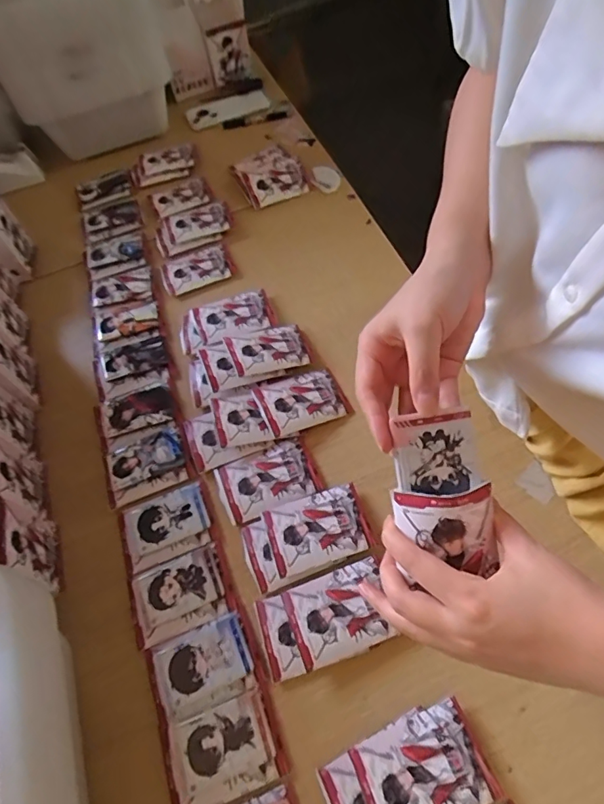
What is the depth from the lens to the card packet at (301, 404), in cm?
57.5
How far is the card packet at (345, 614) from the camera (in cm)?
45.5
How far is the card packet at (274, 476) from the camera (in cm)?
53.6
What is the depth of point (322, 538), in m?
0.493
